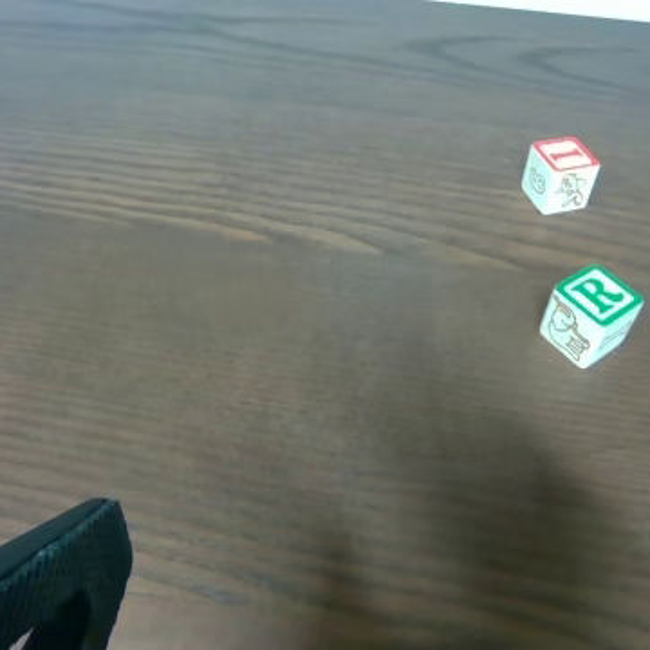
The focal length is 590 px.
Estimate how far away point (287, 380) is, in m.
0.263
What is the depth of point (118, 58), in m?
0.443
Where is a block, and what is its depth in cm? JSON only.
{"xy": [594, 304], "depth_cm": 25.7}
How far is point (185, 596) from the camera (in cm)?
20.1
